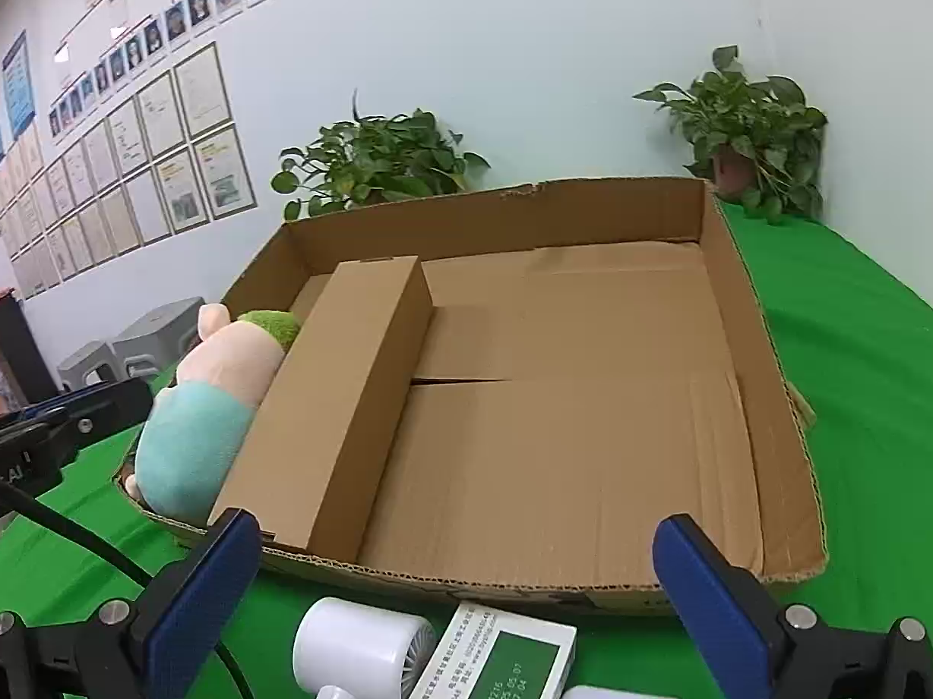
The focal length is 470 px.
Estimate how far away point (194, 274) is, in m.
1.684
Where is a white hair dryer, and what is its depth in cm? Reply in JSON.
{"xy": [344, 678], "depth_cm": 18.0}
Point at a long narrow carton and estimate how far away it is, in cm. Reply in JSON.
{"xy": [338, 395], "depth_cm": 29.8}
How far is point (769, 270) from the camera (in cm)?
55.2
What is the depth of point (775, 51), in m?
0.732
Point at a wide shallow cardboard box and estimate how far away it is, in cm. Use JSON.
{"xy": [778, 382], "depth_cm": 21.1}
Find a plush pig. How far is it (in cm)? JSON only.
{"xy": [201, 412], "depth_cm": 28.4}
